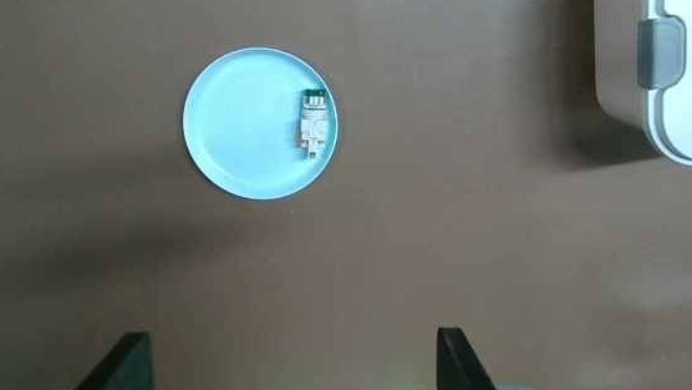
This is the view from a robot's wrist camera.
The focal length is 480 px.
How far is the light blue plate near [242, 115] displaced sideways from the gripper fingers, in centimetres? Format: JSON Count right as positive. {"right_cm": -9.5}
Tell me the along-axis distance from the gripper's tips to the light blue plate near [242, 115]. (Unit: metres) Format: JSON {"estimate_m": 0.431}
